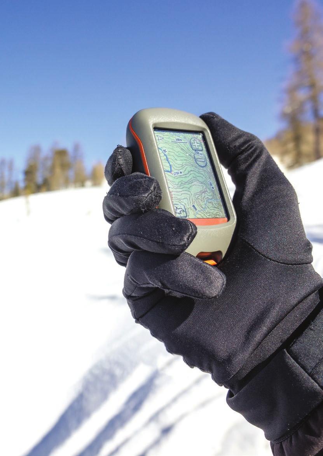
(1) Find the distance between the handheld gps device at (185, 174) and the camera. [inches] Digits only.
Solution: 11.0
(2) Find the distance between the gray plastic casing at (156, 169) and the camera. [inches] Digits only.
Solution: 10.3
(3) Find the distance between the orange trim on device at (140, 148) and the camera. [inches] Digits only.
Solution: 10.4
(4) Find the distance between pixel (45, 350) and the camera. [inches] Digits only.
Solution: 13.4
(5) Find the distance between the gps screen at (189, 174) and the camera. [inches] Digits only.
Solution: 11.0
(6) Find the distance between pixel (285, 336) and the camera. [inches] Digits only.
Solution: 9.6
